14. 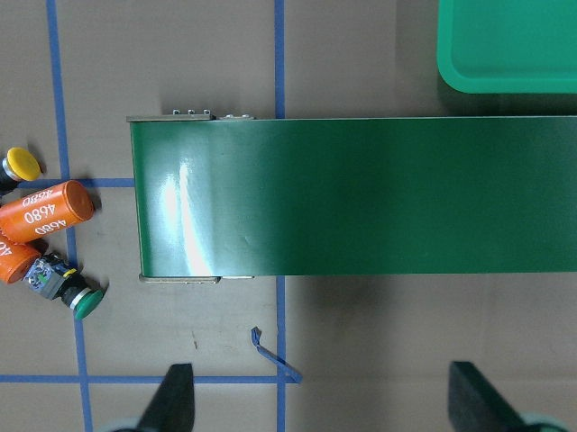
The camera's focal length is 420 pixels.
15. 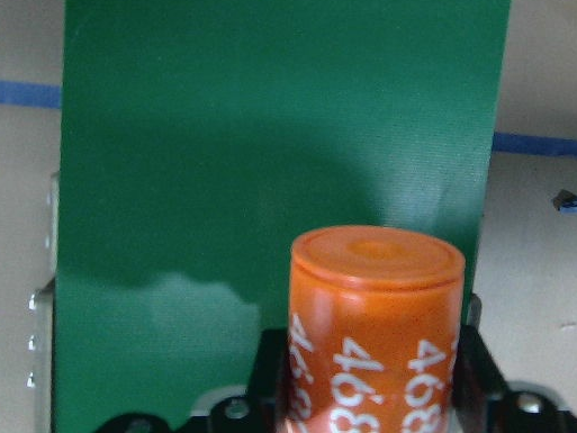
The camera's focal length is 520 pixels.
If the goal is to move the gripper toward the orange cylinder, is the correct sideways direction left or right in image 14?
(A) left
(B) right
(A) left
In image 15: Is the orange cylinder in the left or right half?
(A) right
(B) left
(A) right
